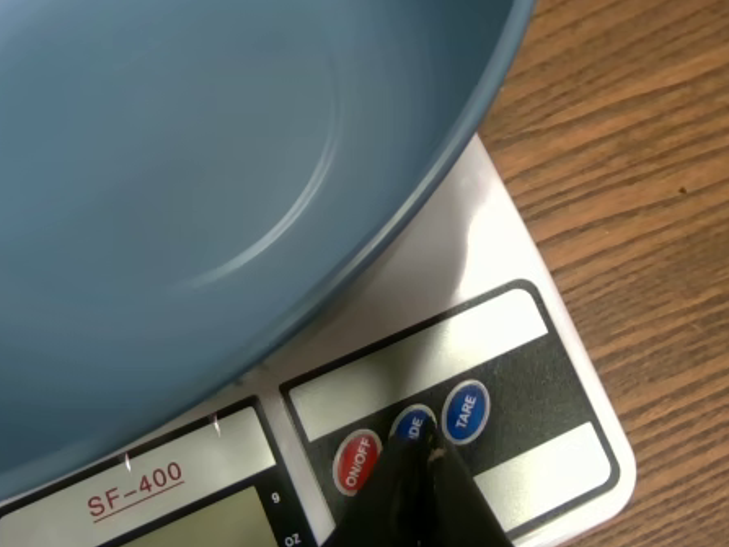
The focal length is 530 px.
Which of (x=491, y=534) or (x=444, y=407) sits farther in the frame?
(x=444, y=407)

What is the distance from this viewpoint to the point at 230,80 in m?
0.15

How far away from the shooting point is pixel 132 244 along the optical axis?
13.8 cm

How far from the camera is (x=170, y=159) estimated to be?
0.14 metres

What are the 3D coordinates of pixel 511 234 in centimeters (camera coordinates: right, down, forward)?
(3.8, -1.0, 13.5)

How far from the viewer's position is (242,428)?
13.1 cm

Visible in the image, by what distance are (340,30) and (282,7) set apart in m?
0.02

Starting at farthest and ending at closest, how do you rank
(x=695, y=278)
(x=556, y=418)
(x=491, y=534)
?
(x=695, y=278) > (x=556, y=418) > (x=491, y=534)

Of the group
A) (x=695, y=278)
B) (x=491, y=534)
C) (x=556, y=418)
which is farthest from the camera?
(x=695, y=278)

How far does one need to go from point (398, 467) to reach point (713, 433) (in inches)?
4.22

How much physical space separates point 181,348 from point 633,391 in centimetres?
11.7

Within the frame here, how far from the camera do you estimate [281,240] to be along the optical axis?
130 millimetres

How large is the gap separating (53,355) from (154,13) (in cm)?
9.3

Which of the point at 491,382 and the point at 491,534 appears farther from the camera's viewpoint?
the point at 491,382

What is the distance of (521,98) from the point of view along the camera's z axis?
6.62 inches

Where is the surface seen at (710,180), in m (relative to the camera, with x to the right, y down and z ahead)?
(0.108, -0.029, 0.153)

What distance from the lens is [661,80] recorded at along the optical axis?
0.16 m

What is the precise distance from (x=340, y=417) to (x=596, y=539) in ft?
0.25

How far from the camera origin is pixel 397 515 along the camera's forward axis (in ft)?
0.22

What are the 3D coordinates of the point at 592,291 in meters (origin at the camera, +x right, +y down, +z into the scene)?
(0.067, 0.005, 0.149)

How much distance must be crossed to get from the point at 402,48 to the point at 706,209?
0.10 meters

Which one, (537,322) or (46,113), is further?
(46,113)

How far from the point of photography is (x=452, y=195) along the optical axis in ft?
0.46
